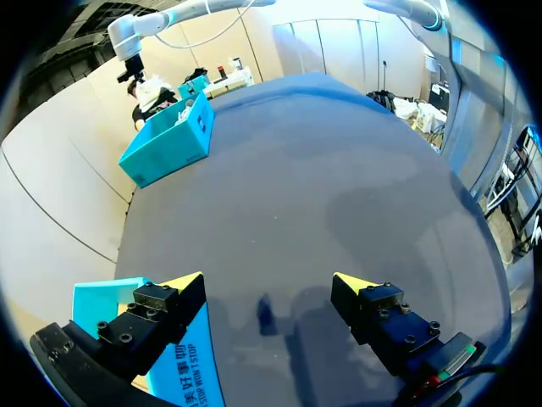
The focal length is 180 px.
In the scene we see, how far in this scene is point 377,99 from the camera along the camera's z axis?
173.4 cm

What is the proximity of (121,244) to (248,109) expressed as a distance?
0.680 meters

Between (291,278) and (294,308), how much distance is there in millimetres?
47

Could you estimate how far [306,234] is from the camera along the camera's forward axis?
297mm

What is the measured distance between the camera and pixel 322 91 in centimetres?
62.1

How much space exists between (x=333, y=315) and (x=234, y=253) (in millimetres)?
196

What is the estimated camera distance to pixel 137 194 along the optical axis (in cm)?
52.3

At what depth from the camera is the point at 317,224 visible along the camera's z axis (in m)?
0.303

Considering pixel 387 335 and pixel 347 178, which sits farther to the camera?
pixel 347 178

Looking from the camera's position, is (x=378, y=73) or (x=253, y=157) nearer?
(x=253, y=157)

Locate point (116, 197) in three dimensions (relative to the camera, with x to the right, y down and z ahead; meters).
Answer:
(-1.781, -0.127, 1.523)

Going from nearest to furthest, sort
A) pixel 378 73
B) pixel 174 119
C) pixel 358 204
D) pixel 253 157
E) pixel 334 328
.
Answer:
pixel 334 328, pixel 358 204, pixel 253 157, pixel 174 119, pixel 378 73

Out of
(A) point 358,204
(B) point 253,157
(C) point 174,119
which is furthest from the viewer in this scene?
(C) point 174,119

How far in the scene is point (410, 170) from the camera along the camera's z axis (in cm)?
31.1

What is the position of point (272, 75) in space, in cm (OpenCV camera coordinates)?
(3.9, -165.3, 180.2)

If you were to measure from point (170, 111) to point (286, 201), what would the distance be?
71.6 centimetres

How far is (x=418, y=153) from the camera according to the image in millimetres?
331

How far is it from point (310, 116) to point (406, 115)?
85.06 inches

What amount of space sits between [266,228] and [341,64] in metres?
2.370

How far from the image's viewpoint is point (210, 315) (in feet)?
0.826

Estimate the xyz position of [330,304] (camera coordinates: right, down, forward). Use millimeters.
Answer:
(89, 140, 222)

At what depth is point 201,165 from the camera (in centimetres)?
49.5

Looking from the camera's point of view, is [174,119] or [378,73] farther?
[378,73]
